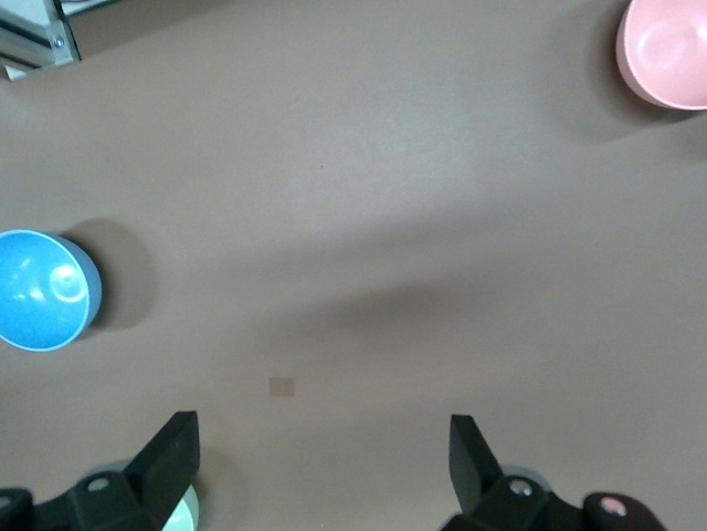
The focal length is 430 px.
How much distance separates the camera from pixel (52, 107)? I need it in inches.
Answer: 19.1 in
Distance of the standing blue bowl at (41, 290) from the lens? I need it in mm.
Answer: 510 mm
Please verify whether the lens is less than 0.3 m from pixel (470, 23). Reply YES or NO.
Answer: NO
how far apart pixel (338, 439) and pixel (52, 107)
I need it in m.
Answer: 0.513 m
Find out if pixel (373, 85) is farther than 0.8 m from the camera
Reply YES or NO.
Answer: NO
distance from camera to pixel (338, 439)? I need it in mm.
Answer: 522 mm
